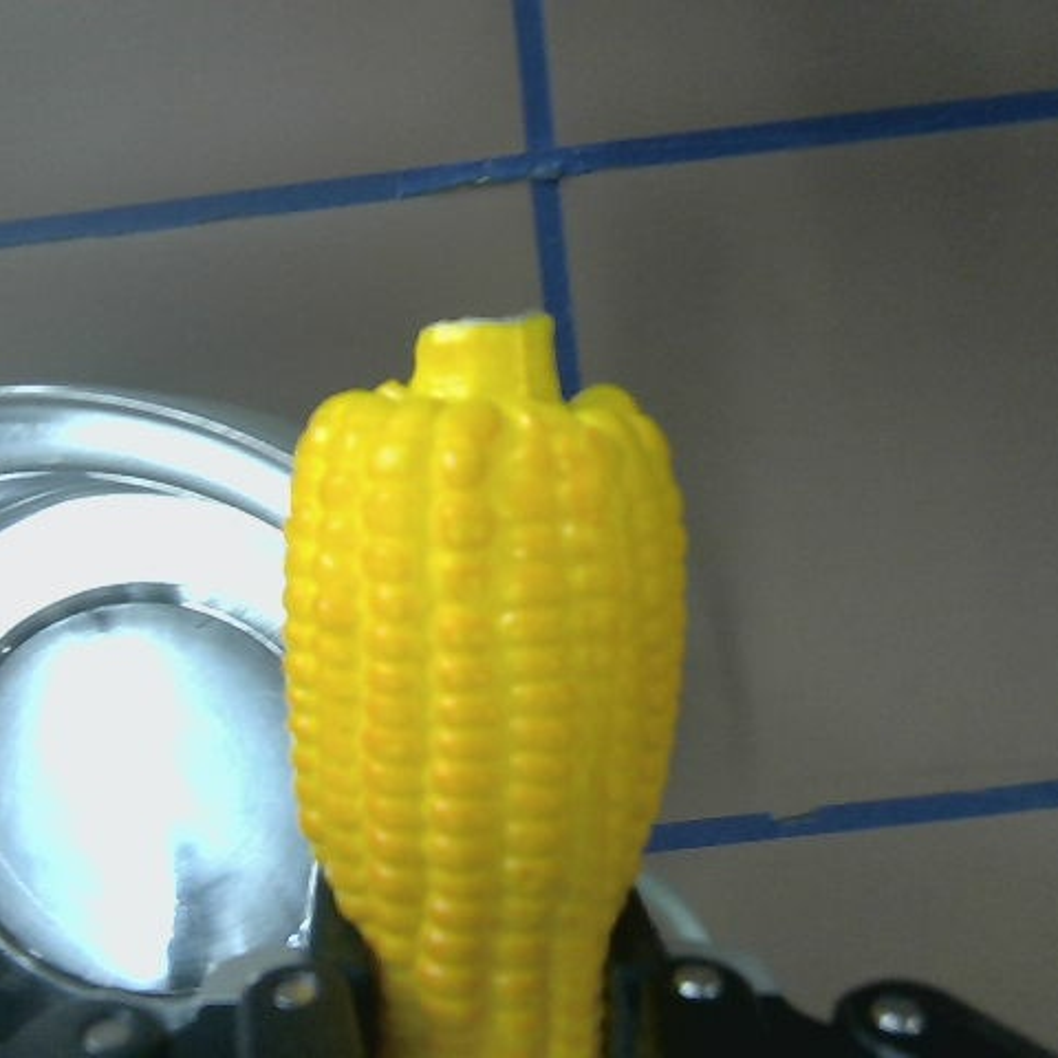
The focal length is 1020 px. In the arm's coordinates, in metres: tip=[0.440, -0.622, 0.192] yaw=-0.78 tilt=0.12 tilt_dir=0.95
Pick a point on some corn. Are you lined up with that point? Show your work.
Corn: at (486, 534)
Spot straight below the gripper: (466, 900)
Offset right in the picture ≈ 0.002 m
Offset up in the picture ≈ 0.057 m
Picture right, in the arm's axes = (cos(yaw), sin(yaw)) = (cos(-0.78), sin(-0.78)) = (0.711, -0.703)
Picture up, in the arm's axes = (-sin(yaw), cos(yaw)) = (0.703, 0.711)
Move = offset right × picture right + offset up × picture up = 0.002 × (0.711, -0.703) + 0.057 × (0.703, 0.711) = (0.041, 0.039) m
Goal = tip + move = (0.440, -0.622) + (0.041, 0.039) = (0.481, -0.583) m
Distance to move = √(0.041² + 0.039²) = 0.057 m
Lined up (within 0.02 m)? 0.057 ≥ 0.02, so no
